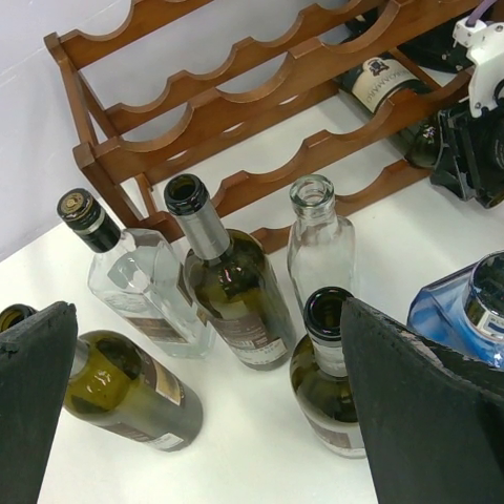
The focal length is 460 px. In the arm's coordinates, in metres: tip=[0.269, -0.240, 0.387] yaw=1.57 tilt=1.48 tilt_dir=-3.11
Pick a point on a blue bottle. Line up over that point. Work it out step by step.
Blue bottle: at (491, 312)
Spot straight below the gripper: (315, 473)
Error right in the picture ≈ 0.103 m
Error up in the picture ≈ 0.015 m
Picture right, in the arm's axes = (cos(yaw), sin(yaw)) = (cos(1.57), sin(1.57)) = (0.001, 1.000)
Picture up, in the arm's axes = (-sin(yaw), cos(yaw)) = (-1.000, 0.001)
Move = error right * picture right + error up * picture up = 0.103 * (0.001, 1.000) + 0.015 * (-1.000, 0.001) = (-0.015, 0.103) m
Target = tip + move = (0.269, -0.240) + (-0.015, 0.103) = (0.254, -0.137) m
Length of the move = sqrt((-0.015)^2 + 0.103^2) = 0.104 m
Lined up already (within 0.02 m)? 0.104 >= 0.02, so no
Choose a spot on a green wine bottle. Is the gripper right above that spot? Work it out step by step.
Green wine bottle: at (229, 272)
Spot straight below the gripper: (315, 473)
Error right in the picture ≈ -0.033 m
Error up in the picture ≈ 0.119 m
Picture right, in the arm's axes = (cos(yaw), sin(yaw)) = (cos(1.57), sin(1.57)) = (0.001, 1.000)
Picture up, in the arm's axes = (-sin(yaw), cos(yaw)) = (-1.000, 0.001)
Move = error right * picture right + error up * picture up = -0.033 * (0.001, 1.000) + 0.119 * (-1.000, 0.001) = (-0.119, -0.033) m
Target = tip + move = (0.269, -0.240) + (-0.119, -0.033) = (0.150, -0.273) m
Length of the move = sqrt((-0.119)^2 + (-0.033)^2) = 0.123 m
Lined up (within 0.02 m)? 0.123 >= 0.02, so no
